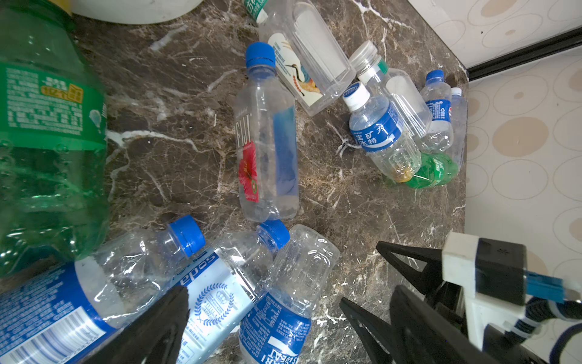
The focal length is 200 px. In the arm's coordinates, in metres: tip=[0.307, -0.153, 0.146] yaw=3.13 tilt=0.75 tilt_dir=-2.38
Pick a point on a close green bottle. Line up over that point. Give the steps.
Close green bottle: at (47, 141)
Where the gripper would land: (226, 250)
Gap right in the picture ≈ -0.099 m
Gap up in the picture ≈ 0.073 m
Picture right, in the arm's axes = (cos(yaw), sin(yaw)) = (cos(3.13), sin(3.13)) = (-1.000, 0.012)
Picture up, in the arm's axes = (-sin(yaw), cos(yaw)) = (-0.012, -1.000)
Move = gap right × picture right + gap up × picture up = -0.099 × (-1.000, 0.012) + 0.073 × (-0.012, -1.000) = (0.098, -0.074) m
New position = tip + move = (0.307, -0.153) + (0.098, -0.074) = (0.405, -0.227) m
Distance to move = √(0.098² + (-0.074)²) = 0.123 m
Already lined up (within 0.02 m)? 0.123 ≥ 0.02, so no
